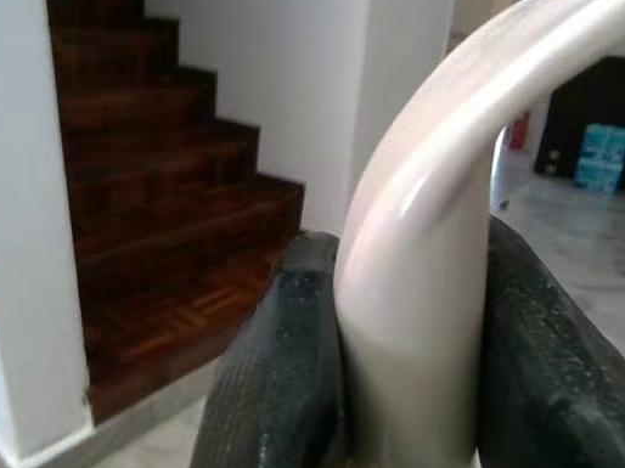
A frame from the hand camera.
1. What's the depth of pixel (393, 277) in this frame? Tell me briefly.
0.06 meters or so.
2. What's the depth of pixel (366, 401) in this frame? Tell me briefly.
0.07 meters or so.
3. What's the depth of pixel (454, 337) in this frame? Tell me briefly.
0.06 meters or so.
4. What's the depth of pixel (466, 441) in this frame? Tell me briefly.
0.07 meters or so.
